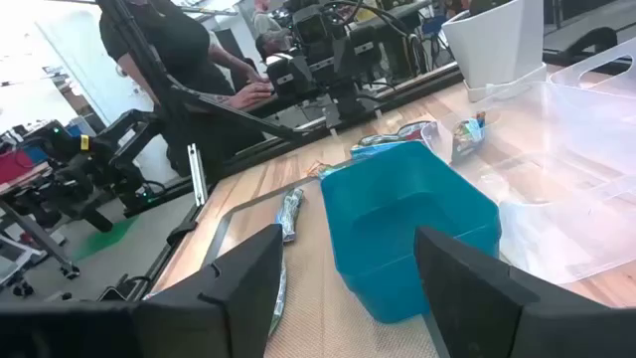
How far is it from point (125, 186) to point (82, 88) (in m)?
2.957

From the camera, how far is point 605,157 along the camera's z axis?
0.308m

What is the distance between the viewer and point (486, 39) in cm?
50.0

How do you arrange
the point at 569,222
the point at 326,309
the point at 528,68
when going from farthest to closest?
the point at 528,68 → the point at 326,309 → the point at 569,222

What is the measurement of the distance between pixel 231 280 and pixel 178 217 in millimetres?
712

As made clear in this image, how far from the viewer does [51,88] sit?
9.626 feet

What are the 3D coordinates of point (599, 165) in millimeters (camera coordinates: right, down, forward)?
(275, -15, 312)

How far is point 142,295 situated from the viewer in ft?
1.519

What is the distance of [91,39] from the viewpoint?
9.587ft

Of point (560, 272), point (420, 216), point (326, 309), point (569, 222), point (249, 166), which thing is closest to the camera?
point (569, 222)

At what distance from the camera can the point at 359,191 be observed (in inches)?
15.94

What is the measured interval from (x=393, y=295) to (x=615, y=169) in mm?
248

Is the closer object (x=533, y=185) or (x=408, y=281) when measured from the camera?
(x=408, y=281)

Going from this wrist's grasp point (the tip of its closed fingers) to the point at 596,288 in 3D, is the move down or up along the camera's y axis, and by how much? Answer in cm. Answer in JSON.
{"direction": "down", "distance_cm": 5.6}

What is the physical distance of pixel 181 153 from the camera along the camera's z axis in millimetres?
773

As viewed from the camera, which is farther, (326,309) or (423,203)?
(423,203)

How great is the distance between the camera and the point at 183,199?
0.802 metres

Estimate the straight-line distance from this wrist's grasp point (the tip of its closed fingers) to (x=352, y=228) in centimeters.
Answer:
29.5

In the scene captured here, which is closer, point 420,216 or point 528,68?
point 420,216

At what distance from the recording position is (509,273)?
0.071 m

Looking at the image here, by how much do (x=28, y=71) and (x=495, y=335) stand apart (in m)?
3.829

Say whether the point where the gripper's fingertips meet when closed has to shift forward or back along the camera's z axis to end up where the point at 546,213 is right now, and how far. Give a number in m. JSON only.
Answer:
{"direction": "forward", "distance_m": 0.099}

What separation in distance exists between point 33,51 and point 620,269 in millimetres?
3870

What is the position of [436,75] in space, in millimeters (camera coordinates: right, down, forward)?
(272, -241, 738)

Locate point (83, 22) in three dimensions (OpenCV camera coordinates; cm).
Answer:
(-209.7, -141.7, 286.9)

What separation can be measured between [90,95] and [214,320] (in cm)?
376.5

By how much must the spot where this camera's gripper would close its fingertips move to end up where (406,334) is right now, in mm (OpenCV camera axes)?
(59, 102, 143)
